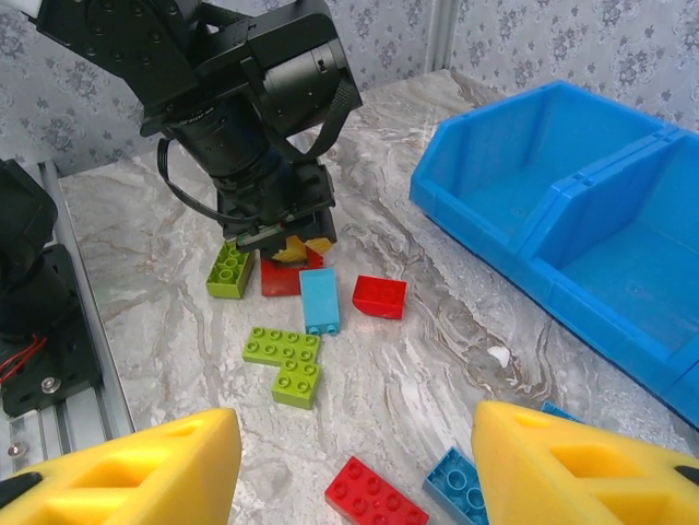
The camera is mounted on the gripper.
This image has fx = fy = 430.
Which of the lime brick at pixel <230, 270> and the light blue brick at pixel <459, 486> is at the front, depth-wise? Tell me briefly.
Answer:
The light blue brick is closest.
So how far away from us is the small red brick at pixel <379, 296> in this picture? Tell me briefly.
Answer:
Somewhere near 39.9 centimetres.
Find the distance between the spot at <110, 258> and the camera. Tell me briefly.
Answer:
The depth is 46.6 centimetres.
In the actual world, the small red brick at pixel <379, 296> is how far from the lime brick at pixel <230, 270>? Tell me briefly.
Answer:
Around 14.8 centimetres.
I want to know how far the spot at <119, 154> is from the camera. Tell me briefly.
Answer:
The camera is 65.8 centimetres from the spot at <119, 154>.
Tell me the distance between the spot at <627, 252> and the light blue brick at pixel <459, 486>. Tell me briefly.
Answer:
~33.6 centimetres
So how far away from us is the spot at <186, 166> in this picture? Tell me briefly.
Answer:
59.5 centimetres or so.
